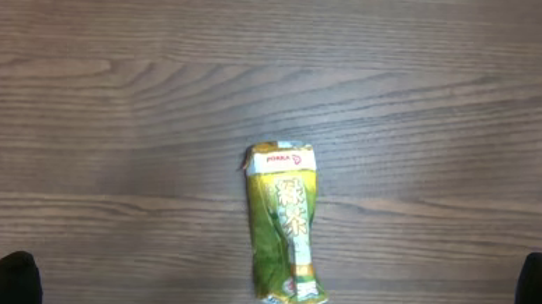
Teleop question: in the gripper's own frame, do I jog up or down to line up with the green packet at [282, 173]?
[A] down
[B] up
[A]
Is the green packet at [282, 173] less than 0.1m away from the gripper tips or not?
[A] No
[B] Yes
[A]
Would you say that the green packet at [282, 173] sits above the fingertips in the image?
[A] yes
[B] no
[A]
